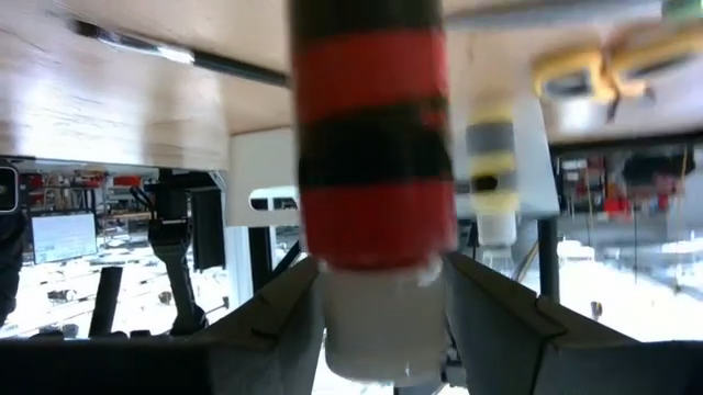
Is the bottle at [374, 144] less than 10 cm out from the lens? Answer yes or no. yes
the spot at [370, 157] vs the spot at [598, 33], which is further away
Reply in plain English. It would be the spot at [598, 33].
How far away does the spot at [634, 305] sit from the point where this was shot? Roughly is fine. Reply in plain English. Somewhere near 407 cm.
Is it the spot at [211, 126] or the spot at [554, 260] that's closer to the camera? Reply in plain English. Going with the spot at [211, 126].
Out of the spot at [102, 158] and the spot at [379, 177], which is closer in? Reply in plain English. The nearer one is the spot at [379, 177].
